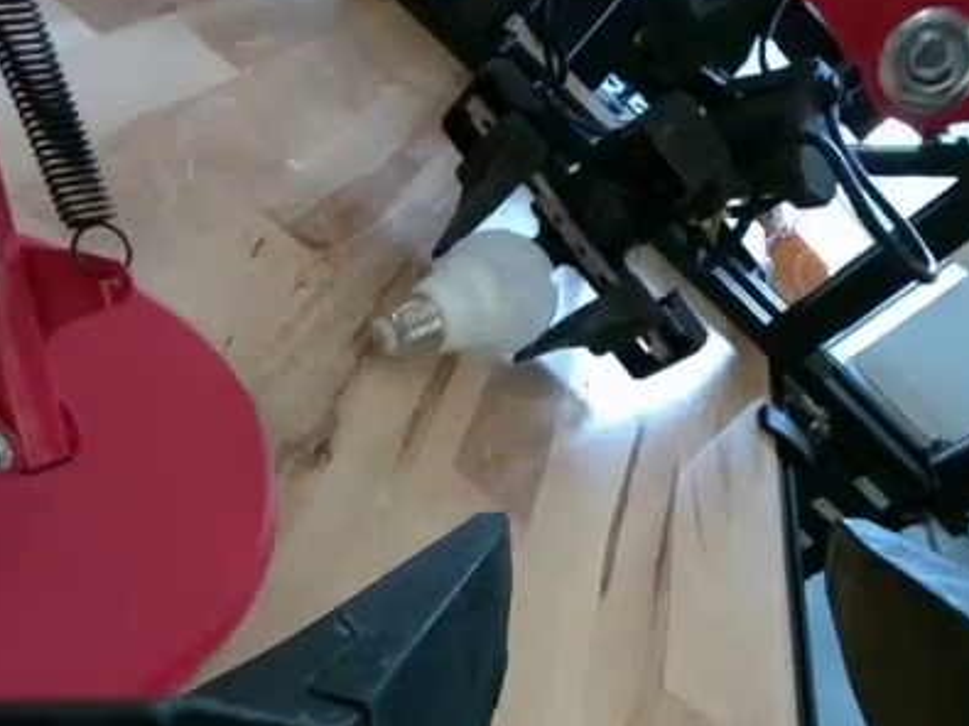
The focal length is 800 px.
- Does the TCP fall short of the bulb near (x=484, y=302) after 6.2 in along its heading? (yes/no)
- yes
